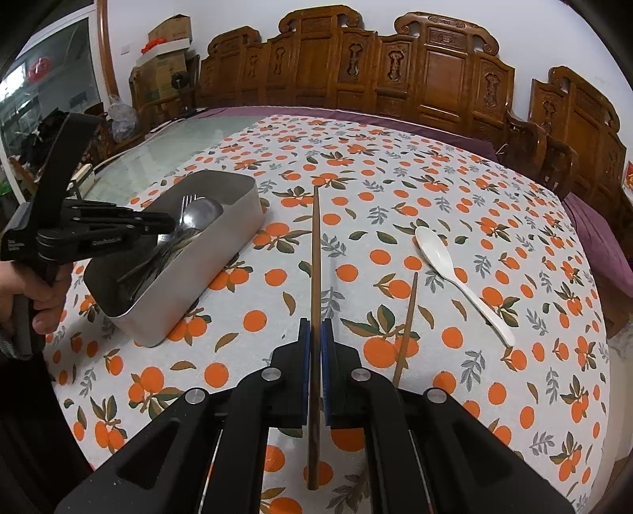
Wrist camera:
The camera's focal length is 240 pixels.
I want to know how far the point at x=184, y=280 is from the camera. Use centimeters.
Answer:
19.4
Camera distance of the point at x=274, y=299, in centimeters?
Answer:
21.6
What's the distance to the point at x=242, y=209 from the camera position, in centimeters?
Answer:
23.5
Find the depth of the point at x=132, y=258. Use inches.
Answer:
9.4
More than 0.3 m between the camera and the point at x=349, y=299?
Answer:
No
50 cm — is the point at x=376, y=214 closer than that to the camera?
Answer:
Yes
